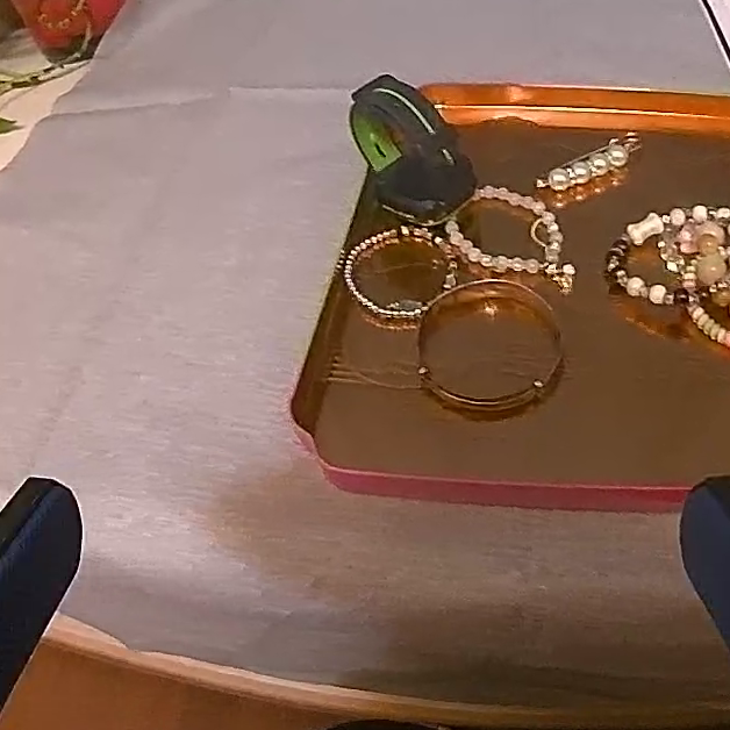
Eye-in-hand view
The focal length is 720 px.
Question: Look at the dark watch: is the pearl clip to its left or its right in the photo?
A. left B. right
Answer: B. right

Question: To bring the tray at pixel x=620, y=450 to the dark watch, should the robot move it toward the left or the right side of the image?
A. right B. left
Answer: B. left

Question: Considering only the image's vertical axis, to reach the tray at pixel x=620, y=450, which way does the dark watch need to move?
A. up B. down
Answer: B. down

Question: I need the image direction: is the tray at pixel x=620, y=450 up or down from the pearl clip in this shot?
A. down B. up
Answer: A. down

